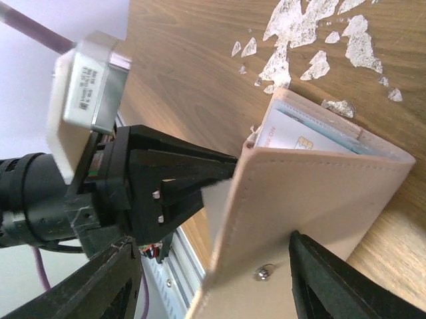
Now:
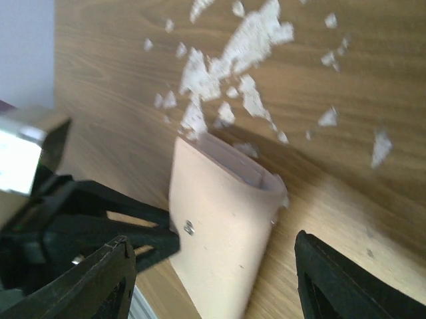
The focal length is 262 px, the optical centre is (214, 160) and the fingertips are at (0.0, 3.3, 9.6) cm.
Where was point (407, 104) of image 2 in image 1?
out of view
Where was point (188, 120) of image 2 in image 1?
[269, 71]
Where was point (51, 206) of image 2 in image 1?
[117, 150]
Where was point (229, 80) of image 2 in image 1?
[330, 22]
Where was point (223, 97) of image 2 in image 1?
[319, 43]
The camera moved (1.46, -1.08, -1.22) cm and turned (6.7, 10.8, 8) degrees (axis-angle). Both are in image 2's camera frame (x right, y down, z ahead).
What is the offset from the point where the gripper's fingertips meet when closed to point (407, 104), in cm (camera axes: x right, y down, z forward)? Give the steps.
In image 1: out of view, so can't triangulate
Depth by eye ≈ 9.5 cm
Right of the camera = (x - centre x) · depth / focal length = (407 - 214) · 9.5 / 262 = 7.0 cm
Down from the camera = (y - centre y) · depth / focal length = (104 - 160) · 9.5 / 262 = -2.0 cm
Offset = (right, down, depth) - fingertips = (7.0, -2.0, 9.5) - (0.0, 3.3, 9.6) = (7.0, -5.3, -0.1) cm
Would the fingertips close on that exact spot? no
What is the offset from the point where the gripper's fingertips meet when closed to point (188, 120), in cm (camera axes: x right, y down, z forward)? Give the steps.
In image 1: (269, 71)
Lens distortion: small
Corrected for the turn = (269, 71) rotated by (-6.7, -10.8, -8) degrees = (208, 102)
Shift in x = 208 - 188 = 20 px
Pixels from centre = 208 - 214 = -6 px
Depth = (focal length · move right - pixels from centre · move ahead) / shift = (262 · 1.46 - (-6) · (-1.22)) / 20 = (382.52 - 7.32) / 20 = 375.2 / 20 = 18.8 cm
Right of the camera = (x - centre x) · depth / focal length = (188 - 214) · 18.8 / 262 = -1.9 cm
Down from the camera = (y - centre y) · depth / focal length = (120 - 160) · 18.8 / 262 = -2.9 cm
Offset = (right, down, depth) - fingertips = (-1.9, -2.9, 18.8) - (0.0, 3.3, 9.6) = (-1.9, -6.2, 9.2) cm
Would the fingertips close on that exact spot? no
